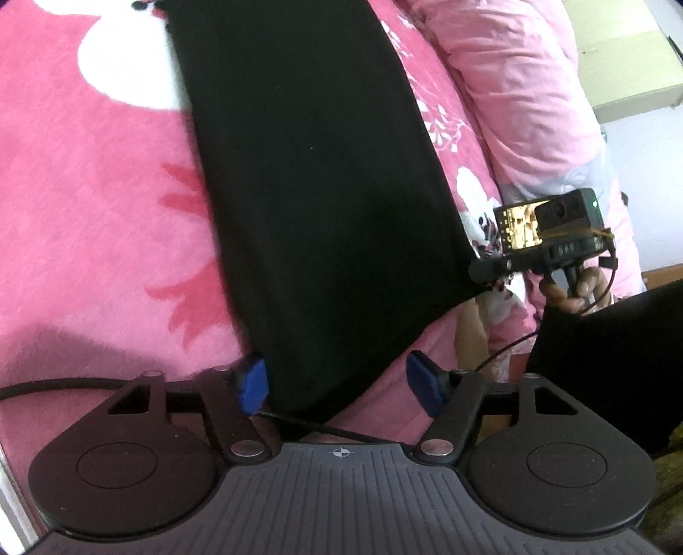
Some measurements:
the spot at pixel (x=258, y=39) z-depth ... 147 mm
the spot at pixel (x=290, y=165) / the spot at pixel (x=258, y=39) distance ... 87 mm
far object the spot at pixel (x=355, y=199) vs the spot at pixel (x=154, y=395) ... the spot at pixel (x=355, y=199)
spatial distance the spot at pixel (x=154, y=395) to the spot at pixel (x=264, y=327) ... 68 mm
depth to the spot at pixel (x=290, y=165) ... 160 mm
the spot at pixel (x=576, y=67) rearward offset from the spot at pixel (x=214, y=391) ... 359 mm
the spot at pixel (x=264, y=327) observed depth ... 141 mm
